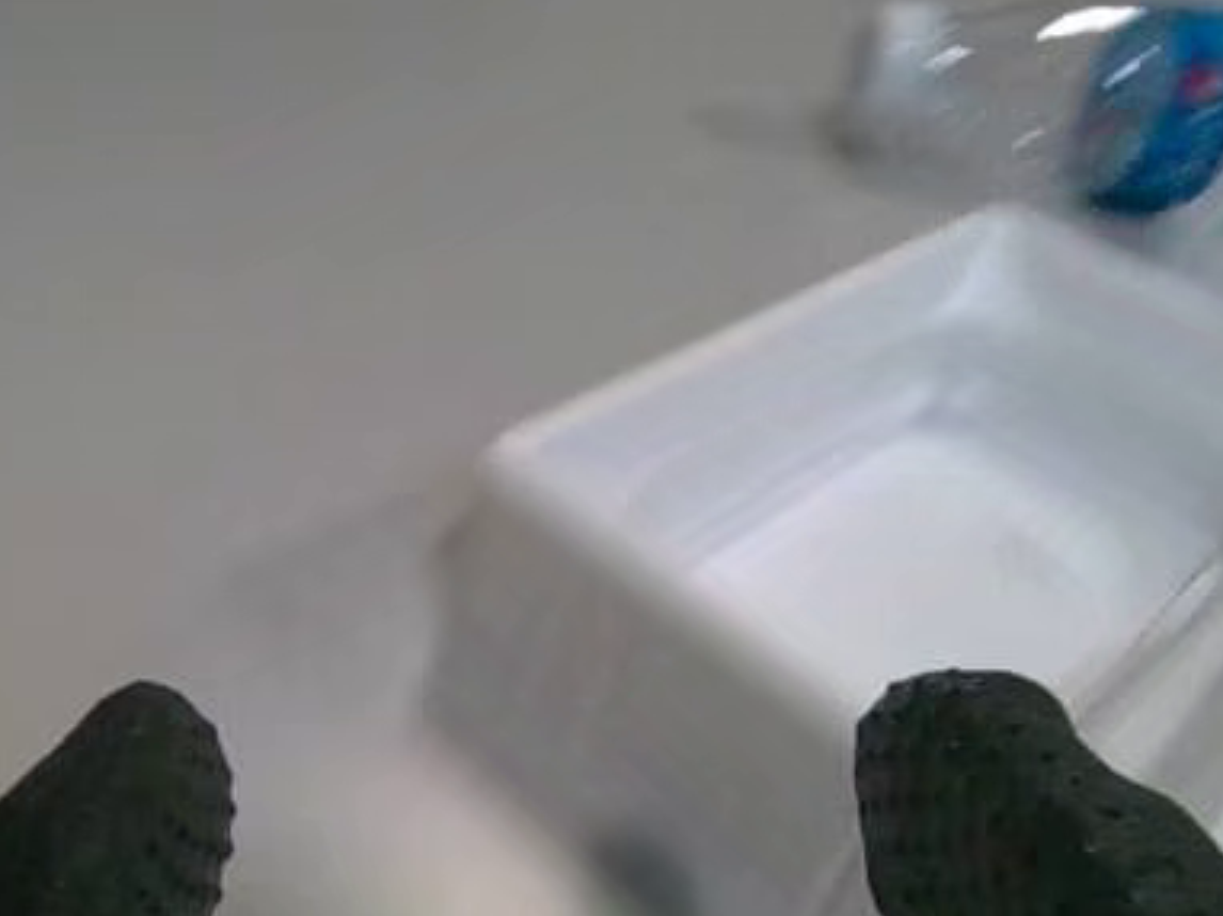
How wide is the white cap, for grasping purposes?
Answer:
Around 0.02 m.
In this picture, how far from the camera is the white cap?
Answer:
Around 0.34 m.
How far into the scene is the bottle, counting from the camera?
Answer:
Around 0.33 m.
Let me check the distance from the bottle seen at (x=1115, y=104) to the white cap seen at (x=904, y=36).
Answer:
Around 0.06 m.
